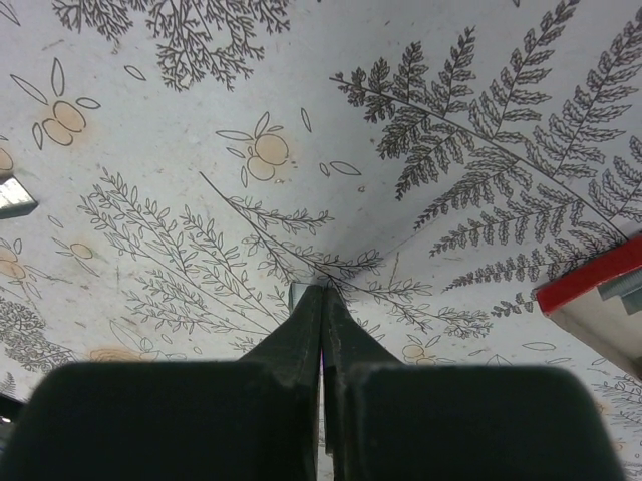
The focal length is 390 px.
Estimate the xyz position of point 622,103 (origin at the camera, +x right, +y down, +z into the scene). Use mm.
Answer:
(72, -34, 94)

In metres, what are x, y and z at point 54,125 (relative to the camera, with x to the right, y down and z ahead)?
(-0.081, -0.036, 0.117)

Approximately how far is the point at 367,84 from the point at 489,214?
0.178 ft

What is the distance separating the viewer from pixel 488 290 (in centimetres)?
13.9

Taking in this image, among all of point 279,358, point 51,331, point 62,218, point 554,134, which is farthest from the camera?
point 51,331

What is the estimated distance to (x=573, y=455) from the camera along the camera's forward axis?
2.9cm

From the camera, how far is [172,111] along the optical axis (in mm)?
110

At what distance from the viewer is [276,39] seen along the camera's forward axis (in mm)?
94

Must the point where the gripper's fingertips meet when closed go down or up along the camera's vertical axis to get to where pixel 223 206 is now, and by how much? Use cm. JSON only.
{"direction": "up", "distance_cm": 3.1}

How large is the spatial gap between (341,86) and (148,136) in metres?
0.06

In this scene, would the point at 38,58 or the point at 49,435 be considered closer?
the point at 49,435

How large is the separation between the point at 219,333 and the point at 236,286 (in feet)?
0.12

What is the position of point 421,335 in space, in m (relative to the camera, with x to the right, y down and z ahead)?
(0.040, 0.037, 0.161)

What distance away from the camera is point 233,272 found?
15.0 centimetres

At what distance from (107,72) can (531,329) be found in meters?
0.17

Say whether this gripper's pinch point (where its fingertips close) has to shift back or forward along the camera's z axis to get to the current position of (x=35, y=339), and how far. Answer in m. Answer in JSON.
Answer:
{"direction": "forward", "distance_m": 0.053}

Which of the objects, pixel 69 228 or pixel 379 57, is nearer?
pixel 379 57

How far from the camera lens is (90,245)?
0.15 m

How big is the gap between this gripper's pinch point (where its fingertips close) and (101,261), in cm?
8.9

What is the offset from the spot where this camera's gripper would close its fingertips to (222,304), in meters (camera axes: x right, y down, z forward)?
(-0.042, 0.006, 0.014)

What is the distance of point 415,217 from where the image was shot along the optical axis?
0.12 m

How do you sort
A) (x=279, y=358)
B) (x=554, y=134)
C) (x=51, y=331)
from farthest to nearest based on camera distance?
(x=51, y=331) > (x=554, y=134) > (x=279, y=358)

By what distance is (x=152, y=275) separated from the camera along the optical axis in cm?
15.7

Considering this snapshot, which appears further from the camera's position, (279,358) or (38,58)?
(38,58)

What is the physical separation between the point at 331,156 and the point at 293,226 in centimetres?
3.0

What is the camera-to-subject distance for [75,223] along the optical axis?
5.64 inches

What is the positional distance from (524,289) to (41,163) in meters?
0.17
